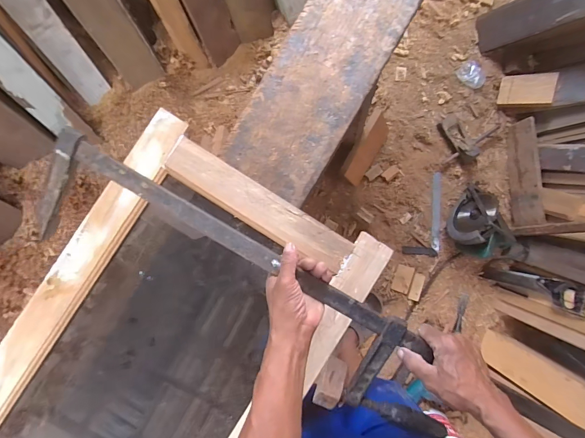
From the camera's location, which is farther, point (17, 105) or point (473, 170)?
point (473, 170)

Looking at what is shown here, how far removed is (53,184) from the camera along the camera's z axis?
52.5 cm

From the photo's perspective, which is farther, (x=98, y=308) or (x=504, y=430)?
(x=98, y=308)

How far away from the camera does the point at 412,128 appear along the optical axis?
1.186 metres

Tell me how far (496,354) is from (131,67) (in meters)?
1.452

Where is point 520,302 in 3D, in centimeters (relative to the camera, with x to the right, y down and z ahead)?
(77.7, 28.4, 111.0)

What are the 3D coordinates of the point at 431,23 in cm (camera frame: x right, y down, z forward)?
(46.9, -65.8, 111.9)

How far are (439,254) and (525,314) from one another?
0.341m

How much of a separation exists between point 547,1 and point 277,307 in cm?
110.4

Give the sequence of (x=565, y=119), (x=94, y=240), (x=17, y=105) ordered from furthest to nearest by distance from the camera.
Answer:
(x=565, y=119) → (x=17, y=105) → (x=94, y=240)

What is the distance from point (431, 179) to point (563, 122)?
17.21 inches

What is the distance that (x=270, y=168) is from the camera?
63.1 centimetres

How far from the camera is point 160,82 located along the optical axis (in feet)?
3.347

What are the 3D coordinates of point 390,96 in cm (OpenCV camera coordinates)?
(34.2, -42.5, 117.0)

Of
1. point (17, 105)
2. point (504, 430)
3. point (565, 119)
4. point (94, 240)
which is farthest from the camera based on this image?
point (565, 119)

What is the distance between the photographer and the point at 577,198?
1020 millimetres

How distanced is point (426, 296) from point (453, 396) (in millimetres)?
815

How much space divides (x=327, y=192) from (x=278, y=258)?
28.45 inches

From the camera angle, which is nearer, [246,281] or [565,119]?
[246,281]

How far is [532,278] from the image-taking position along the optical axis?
105.6cm

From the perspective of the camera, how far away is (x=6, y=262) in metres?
0.915

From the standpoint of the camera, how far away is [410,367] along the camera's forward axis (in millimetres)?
474

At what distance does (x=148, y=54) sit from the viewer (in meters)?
0.964
